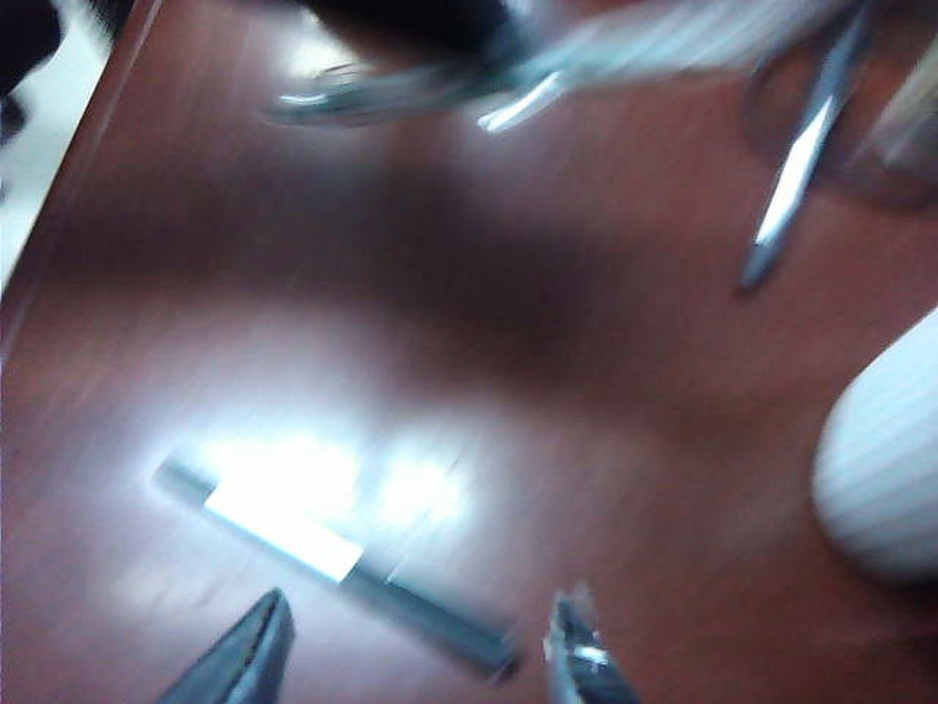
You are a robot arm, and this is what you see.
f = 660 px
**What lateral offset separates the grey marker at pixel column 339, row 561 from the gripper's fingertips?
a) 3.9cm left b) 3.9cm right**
a)

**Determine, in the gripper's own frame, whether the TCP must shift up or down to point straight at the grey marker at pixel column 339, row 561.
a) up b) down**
b)

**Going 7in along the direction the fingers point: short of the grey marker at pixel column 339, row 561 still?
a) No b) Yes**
a)

